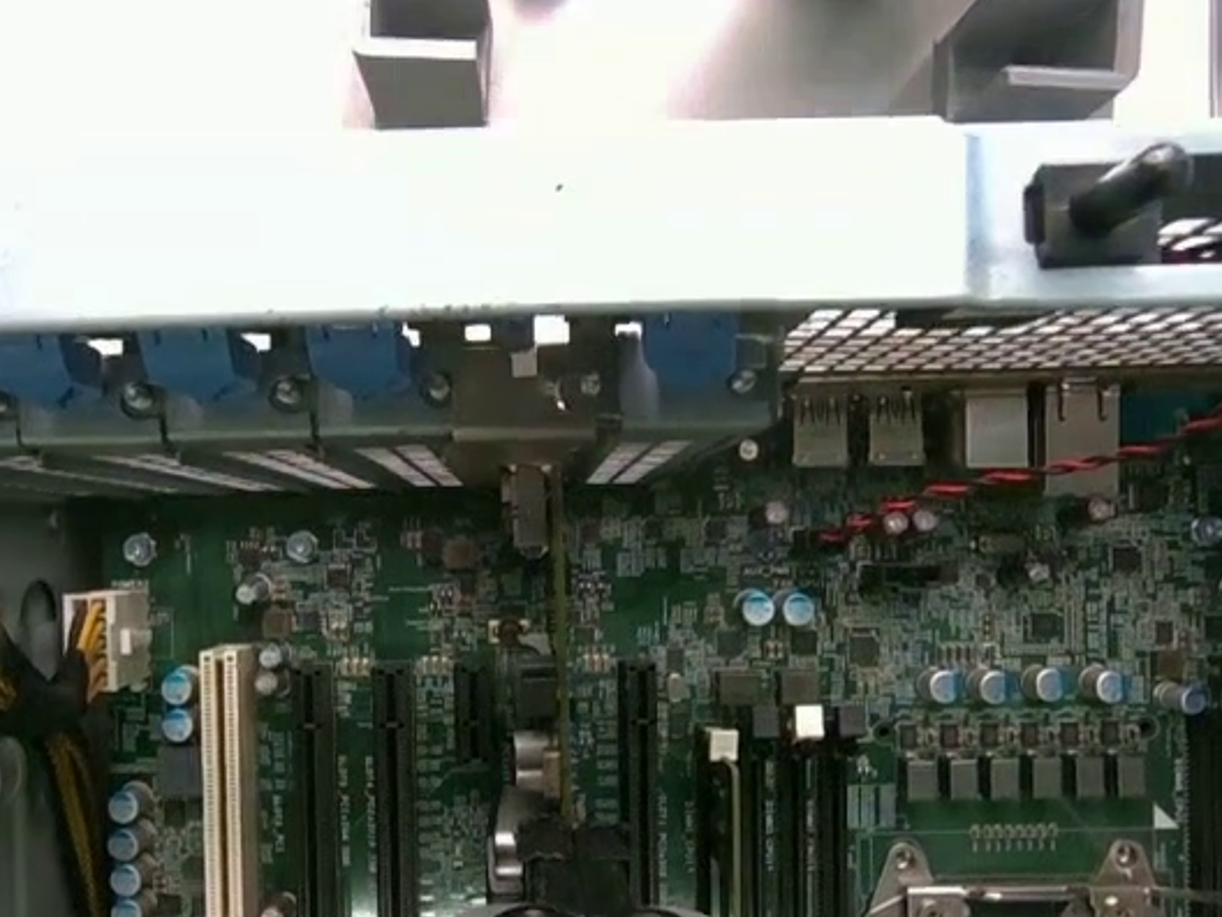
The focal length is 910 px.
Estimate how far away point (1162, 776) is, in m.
0.23
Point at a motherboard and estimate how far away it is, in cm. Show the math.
Location: (906, 730)
Endpoints: (114, 733), (1188, 754)
Size in pixels = sqrt((1188 - 114)**2 + (754 - 733)**2) = 1074 px
Actual size ~ 27.3 cm
Depth = focal length * actual size / size in pixels = 910 * 27.3 / 1074 = 23.1 cm
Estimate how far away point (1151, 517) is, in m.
0.23
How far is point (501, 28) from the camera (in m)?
0.24
